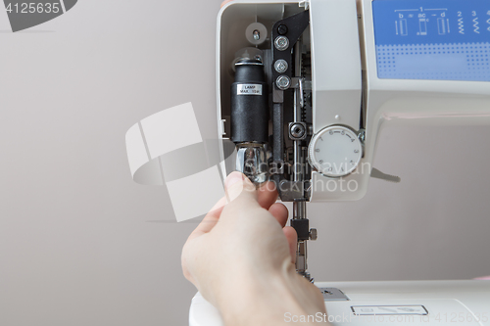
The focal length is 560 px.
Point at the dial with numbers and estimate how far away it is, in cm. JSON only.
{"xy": [335, 151], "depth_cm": 34.0}
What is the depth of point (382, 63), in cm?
33.2
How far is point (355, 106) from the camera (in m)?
0.338
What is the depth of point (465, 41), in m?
0.331
